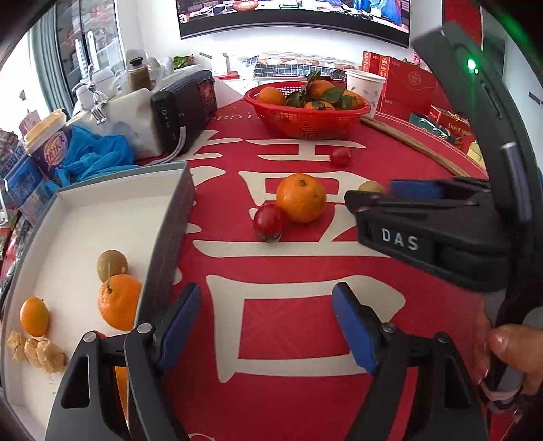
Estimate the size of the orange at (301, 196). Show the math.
Real size ~ 3.6 cm
Opposite edges: (285, 178), (318, 216)
Size in pixels = sqrt((318 - 285)**2 + (216 - 178)**2) = 50 px
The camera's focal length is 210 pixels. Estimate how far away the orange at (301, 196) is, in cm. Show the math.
Depth = focal length * real size / size in pixels = 210 * 3.6 / 50 = 15.1 cm
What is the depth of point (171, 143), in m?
0.218
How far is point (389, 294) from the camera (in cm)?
11.7
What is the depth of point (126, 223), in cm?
16.4
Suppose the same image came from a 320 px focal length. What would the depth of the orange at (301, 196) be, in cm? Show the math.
Depth = focal length * real size / size in pixels = 320 * 3.6 / 50 = 23.0 cm
